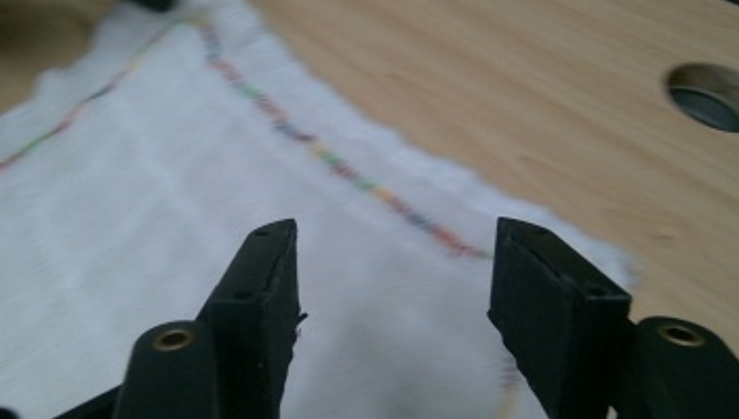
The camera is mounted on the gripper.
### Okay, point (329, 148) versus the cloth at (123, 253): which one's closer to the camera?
The cloth at (123, 253)

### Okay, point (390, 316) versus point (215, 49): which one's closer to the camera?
Point (390, 316)

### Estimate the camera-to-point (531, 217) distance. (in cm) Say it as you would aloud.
Eighteen centimetres

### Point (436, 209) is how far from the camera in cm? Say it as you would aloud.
Eighteen centimetres

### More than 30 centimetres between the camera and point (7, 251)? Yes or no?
No

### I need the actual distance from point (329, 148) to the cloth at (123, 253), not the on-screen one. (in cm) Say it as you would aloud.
Nine centimetres

